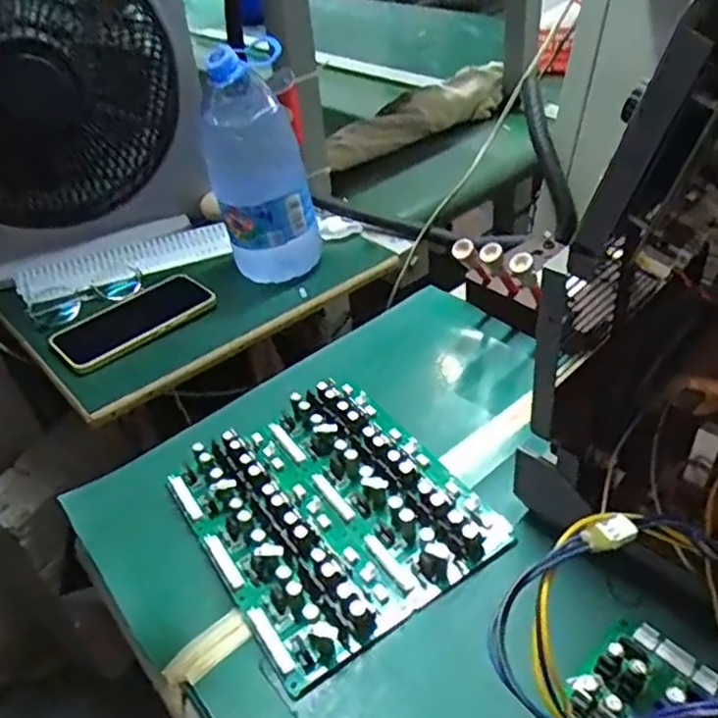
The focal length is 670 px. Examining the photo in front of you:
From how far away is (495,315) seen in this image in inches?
24.93

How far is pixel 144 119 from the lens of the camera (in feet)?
2.75

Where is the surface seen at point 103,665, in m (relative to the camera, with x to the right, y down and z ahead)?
(-0.476, 0.571, 1.244)

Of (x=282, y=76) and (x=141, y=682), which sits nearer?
(x=282, y=76)

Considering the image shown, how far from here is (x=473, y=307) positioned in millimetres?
645

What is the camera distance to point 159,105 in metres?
0.84

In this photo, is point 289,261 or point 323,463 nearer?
point 323,463

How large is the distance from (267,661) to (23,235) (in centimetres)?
67.8

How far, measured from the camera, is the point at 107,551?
0.49 m

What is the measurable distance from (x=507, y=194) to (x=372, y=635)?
0.74 m

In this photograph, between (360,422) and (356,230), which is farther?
(356,230)

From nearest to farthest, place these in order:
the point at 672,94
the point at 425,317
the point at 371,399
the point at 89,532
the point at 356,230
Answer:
the point at 672,94 < the point at 89,532 < the point at 371,399 < the point at 425,317 < the point at 356,230

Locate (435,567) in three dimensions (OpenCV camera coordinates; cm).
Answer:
(4.8, 13.3, 42.5)

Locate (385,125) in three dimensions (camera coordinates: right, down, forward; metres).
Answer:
(0.042, -0.360, 1.027)

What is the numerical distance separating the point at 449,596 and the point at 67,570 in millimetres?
763

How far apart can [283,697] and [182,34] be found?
753 millimetres

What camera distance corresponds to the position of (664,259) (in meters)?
0.32

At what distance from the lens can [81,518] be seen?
1.653 feet

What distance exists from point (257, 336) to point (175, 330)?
0.09 meters

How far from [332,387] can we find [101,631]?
3.018 feet

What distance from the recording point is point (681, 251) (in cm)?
32.2

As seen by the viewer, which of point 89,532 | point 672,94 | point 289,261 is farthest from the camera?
point 289,261

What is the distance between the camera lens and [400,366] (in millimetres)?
602
